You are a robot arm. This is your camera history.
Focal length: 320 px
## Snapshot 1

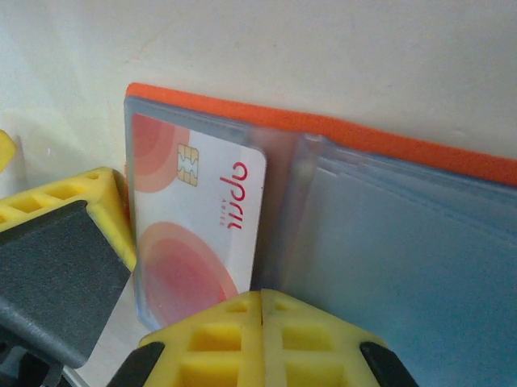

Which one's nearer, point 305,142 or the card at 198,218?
point 305,142
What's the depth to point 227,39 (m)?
roughly 0.085 m
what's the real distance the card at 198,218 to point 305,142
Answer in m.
roughly 0.044 m
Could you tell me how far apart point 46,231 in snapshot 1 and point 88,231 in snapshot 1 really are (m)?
roughly 0.013 m
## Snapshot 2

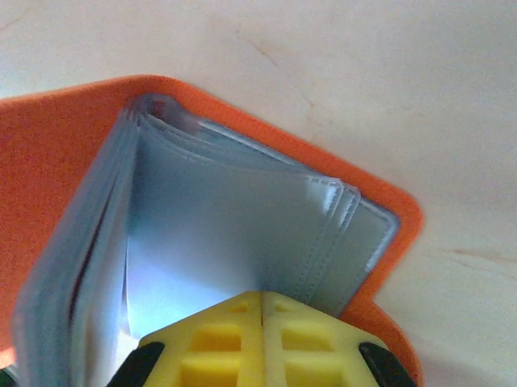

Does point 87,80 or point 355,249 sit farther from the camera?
point 87,80
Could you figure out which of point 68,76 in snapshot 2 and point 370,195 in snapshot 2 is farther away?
point 68,76 in snapshot 2
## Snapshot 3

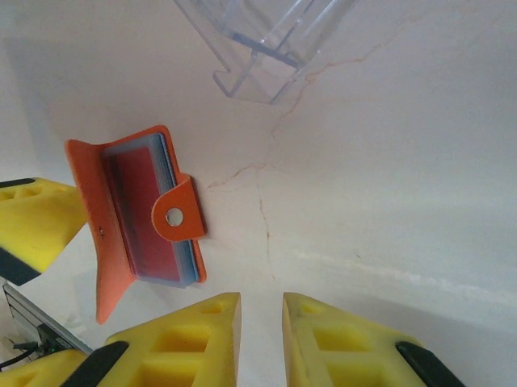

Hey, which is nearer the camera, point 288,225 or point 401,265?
point 401,265
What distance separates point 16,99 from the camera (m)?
roughly 0.331 m
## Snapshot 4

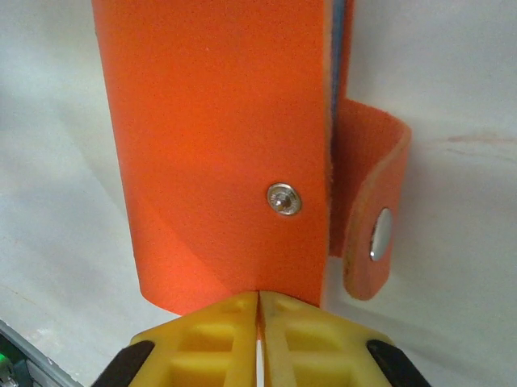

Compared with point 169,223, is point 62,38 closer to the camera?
nope
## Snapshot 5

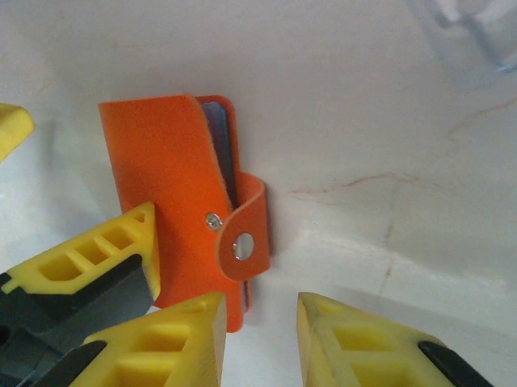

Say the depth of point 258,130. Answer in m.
roughly 0.120 m
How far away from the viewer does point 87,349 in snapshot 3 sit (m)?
roughly 0.401 m
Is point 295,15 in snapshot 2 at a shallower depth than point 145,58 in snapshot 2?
yep
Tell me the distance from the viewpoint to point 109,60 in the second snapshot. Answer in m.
roughly 0.099 m
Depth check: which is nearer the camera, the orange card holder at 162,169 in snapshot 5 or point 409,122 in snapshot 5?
point 409,122 in snapshot 5
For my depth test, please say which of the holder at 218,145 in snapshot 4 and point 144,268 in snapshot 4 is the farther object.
point 144,268 in snapshot 4
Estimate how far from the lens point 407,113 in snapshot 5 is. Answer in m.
roughly 0.093 m
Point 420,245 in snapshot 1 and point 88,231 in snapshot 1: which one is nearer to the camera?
point 420,245 in snapshot 1
